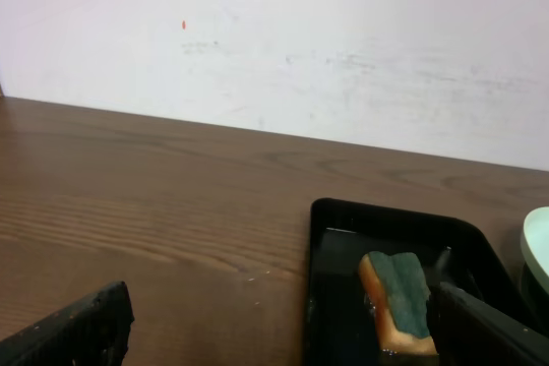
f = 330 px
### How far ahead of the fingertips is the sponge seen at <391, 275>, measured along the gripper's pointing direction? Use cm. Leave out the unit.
15.7

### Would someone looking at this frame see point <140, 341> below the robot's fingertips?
yes

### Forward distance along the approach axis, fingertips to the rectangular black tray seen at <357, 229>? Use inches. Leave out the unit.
9.7

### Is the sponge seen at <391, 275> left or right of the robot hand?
right

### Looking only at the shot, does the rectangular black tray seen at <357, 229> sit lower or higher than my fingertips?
higher

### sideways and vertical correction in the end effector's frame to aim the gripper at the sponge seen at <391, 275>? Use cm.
right 10.0 and down 12.9

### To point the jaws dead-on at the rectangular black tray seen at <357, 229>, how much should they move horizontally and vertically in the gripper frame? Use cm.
right 8.9 and down 14.2

